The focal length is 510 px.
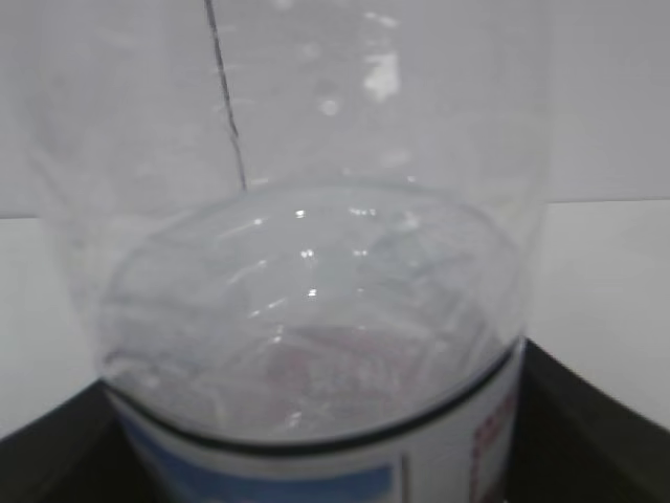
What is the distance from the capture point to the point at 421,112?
1.064 ft

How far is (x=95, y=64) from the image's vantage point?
12.56 inches

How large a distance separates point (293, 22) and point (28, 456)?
27.2cm

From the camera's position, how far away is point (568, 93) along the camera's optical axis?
0.303 metres

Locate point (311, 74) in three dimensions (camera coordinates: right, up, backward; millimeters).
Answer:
(-16, 97, -316)

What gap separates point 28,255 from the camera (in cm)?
33.6

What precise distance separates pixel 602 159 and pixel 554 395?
11.13 inches

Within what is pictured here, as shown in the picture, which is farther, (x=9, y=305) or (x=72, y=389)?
(x=9, y=305)

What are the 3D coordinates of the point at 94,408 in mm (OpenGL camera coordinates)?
(-37, -27, -80)

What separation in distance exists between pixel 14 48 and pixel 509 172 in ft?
1.046

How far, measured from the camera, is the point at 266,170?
36.3cm

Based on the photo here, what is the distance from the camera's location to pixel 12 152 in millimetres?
353

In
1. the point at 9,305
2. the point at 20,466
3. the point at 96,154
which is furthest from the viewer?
the point at 96,154

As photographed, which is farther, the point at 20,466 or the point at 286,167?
the point at 286,167

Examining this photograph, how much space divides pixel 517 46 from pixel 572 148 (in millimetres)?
74

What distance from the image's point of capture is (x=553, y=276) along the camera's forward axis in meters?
0.272

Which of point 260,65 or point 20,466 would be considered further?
point 260,65

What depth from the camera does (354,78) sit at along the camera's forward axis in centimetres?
31.6

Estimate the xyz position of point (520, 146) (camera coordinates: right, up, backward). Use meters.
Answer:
(0.117, 0.055, -0.328)

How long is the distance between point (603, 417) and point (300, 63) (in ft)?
0.903

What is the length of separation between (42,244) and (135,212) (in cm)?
6.2

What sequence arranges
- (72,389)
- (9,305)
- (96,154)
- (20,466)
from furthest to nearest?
(96,154), (9,305), (72,389), (20,466)

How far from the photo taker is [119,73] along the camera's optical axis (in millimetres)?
321
